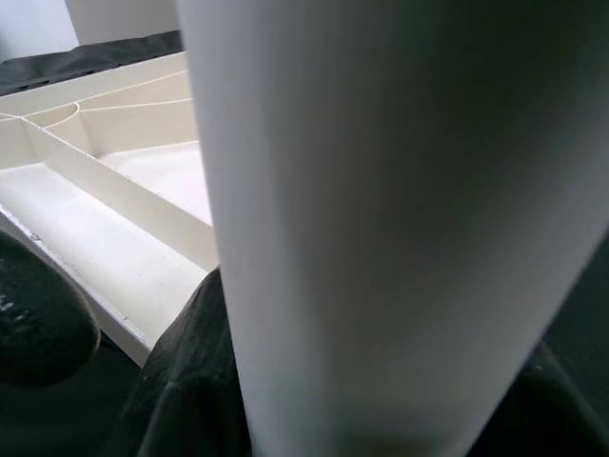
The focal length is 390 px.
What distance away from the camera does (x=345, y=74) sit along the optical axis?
39 mm

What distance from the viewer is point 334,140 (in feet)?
0.137

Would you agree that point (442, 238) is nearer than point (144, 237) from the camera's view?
Yes

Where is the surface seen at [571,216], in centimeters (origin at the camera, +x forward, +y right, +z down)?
(4.8, 3.4, -0.1)

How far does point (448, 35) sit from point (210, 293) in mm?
54

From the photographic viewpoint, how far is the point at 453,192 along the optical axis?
43mm

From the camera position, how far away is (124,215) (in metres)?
0.198

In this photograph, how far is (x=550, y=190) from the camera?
45 millimetres

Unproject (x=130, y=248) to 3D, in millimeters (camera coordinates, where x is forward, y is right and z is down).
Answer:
(175, -79, 11)

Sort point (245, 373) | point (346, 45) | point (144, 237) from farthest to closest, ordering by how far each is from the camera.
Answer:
point (144, 237)
point (245, 373)
point (346, 45)

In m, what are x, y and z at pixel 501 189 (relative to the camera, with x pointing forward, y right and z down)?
(0.043, 0.022, -0.004)

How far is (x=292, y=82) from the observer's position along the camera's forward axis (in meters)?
0.041

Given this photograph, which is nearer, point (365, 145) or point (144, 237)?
point (365, 145)

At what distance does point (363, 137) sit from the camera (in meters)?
0.041

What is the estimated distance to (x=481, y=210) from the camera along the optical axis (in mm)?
44

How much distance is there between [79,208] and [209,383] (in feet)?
0.621

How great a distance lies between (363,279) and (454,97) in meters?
0.024

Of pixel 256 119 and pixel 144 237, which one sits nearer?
pixel 256 119

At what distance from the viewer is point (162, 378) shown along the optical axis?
0.185 ft

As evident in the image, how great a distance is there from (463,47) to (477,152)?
0.035 feet

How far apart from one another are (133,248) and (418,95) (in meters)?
0.164

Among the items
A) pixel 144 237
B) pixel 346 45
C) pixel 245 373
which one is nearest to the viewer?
pixel 346 45
